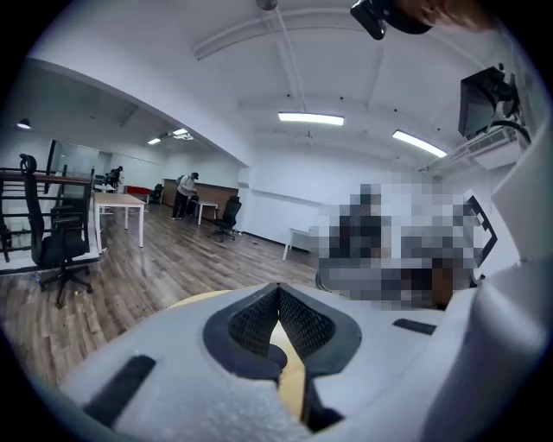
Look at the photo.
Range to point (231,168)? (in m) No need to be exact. Estimated at 4.37 meters.
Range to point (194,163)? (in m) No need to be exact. Estimated at 4.82 meters.
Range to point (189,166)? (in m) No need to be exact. Estimated at 4.90 meters.
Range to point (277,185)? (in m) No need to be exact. Estimated at 3.87 meters.
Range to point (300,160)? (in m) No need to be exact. Estimated at 3.63 meters.
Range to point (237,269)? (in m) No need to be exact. Estimated at 2.05 meters.
